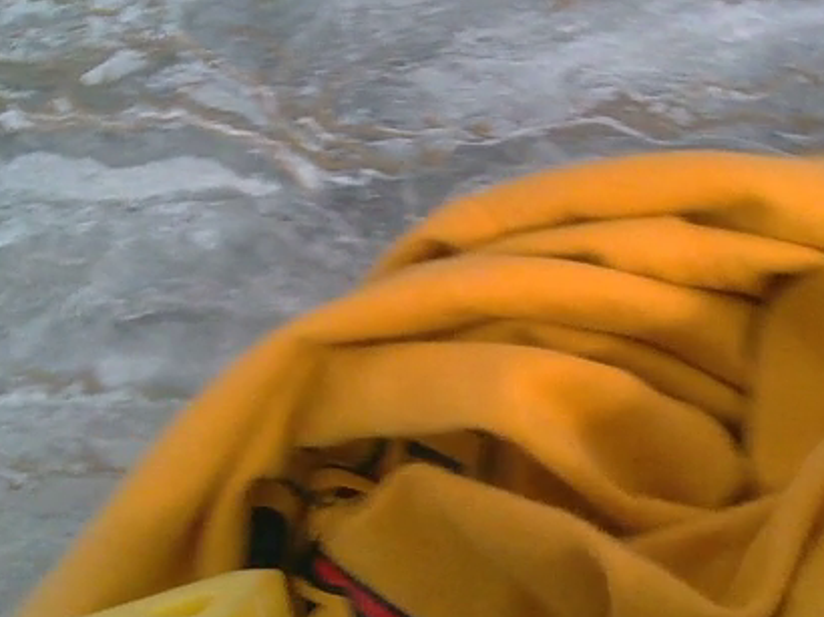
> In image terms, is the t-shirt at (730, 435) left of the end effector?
No.
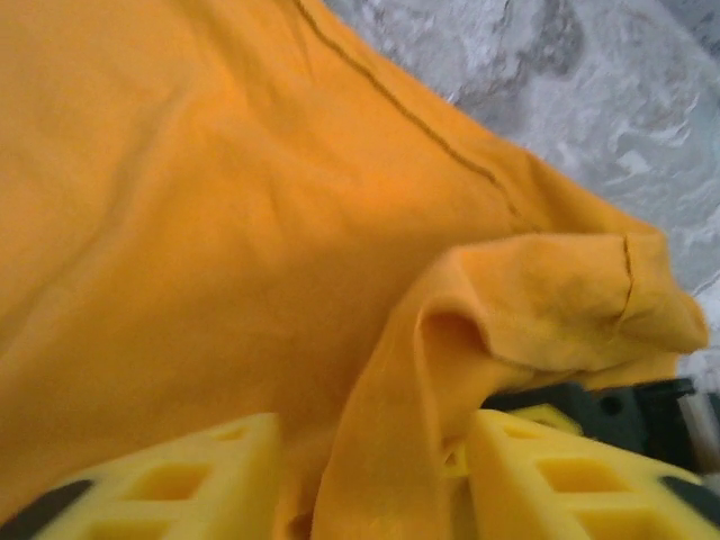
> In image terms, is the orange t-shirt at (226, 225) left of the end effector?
Yes.
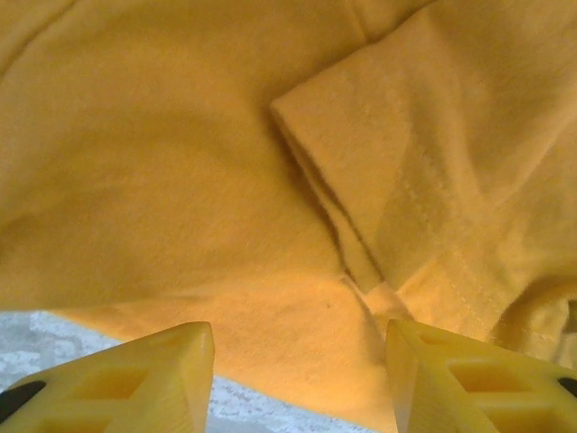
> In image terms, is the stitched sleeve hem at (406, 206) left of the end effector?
No.
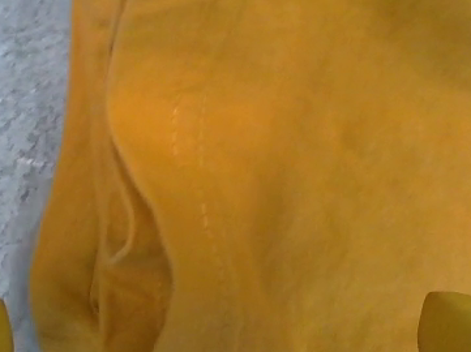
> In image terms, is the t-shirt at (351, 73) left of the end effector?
No.
